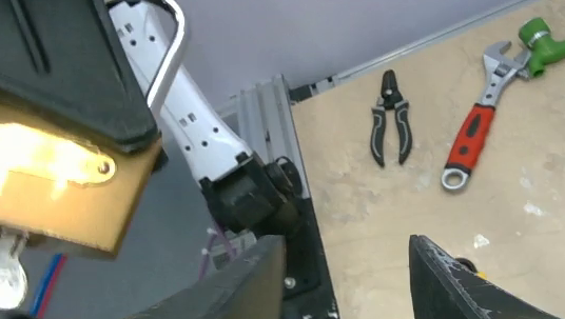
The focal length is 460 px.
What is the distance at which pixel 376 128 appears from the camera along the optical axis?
63.3cm

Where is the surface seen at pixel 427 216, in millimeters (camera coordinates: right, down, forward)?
(176, 69, 535)

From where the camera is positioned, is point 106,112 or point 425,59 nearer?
point 106,112

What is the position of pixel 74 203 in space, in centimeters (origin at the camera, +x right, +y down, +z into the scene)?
(-5.8, 1.3, 13.8)

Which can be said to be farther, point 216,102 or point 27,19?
point 216,102

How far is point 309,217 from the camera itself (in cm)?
60.2

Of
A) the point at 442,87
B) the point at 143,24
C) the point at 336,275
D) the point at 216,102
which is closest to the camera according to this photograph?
the point at 143,24

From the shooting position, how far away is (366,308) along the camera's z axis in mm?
505

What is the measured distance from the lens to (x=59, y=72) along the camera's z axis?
0.149 meters

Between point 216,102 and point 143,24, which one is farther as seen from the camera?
point 216,102

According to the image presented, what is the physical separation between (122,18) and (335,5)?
356 millimetres

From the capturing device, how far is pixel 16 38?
15.1cm

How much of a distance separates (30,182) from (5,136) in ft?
0.058

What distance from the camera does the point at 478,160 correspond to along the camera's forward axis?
54.6 cm

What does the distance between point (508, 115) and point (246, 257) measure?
54.7 centimetres

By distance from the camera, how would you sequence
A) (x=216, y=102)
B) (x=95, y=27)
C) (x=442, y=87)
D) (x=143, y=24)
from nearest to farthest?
1. (x=95, y=27)
2. (x=143, y=24)
3. (x=442, y=87)
4. (x=216, y=102)

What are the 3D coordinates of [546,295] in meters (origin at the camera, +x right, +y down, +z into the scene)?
(0.267, 0.138, 0.426)

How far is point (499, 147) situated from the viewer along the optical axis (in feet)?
1.784

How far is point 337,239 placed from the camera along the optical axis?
572 millimetres

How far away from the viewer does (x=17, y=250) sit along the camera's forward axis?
0.136 m

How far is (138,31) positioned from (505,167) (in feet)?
1.423

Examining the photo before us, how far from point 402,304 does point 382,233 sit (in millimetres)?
94

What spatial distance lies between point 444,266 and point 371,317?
0.422 m
